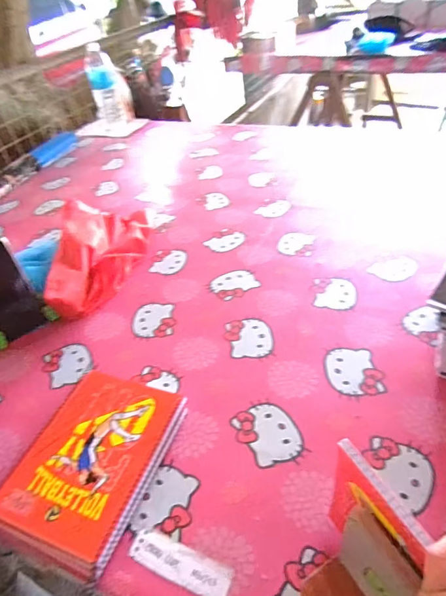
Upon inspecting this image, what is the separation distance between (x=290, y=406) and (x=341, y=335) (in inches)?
5.60

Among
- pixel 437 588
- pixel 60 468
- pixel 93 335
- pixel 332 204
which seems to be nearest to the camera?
pixel 437 588

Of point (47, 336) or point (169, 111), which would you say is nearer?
point (47, 336)

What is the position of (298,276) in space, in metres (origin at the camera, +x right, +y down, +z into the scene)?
(0.132, -0.037, 0.712)

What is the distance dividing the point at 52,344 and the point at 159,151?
76.5cm

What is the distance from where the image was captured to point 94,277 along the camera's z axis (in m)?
0.704

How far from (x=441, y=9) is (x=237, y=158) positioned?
6.477 feet

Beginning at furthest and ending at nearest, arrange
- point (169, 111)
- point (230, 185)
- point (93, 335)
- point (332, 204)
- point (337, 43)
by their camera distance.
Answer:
point (337, 43) → point (169, 111) → point (230, 185) → point (332, 204) → point (93, 335)

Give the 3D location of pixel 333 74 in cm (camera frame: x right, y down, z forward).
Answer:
(55.3, -111.3, 202.7)

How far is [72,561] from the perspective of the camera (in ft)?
1.325

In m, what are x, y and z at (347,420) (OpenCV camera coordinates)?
(0.153, 0.151, 0.499)

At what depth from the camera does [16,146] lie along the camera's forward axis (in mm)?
1245

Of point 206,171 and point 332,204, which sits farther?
point 206,171

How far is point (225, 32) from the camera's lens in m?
1.604

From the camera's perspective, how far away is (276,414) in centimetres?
51.6

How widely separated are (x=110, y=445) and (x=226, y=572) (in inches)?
7.39

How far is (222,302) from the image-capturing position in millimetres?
685

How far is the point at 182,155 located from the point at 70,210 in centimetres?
44.1

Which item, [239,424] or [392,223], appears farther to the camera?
[392,223]

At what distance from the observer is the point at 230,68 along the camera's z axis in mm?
2068

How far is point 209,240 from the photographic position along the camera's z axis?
2.739ft

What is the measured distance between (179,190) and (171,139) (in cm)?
36.3

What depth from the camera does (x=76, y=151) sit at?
130.5 centimetres
